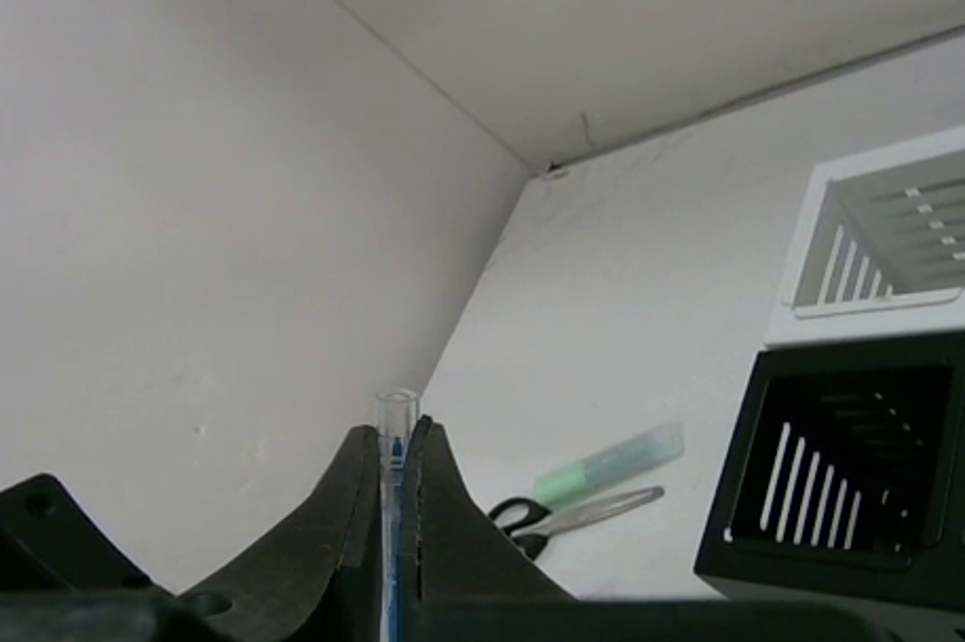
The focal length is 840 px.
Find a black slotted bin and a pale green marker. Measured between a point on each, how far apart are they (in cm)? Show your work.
Black slotted bin: at (909, 482), depth ≈ 38.4 cm
Pale green marker: at (581, 478), depth ≈ 58.4 cm
Gap across the image ≈ 12.1 cm
Depth gap = 58.4 − 38.4 = 20.0 cm
Straight-line distance = √(gap across the image² + depth gap²) = √(12.1² + 20.0²) = 23.4 cm
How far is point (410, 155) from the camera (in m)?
0.920
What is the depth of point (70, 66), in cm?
73.9
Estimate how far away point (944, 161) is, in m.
0.359
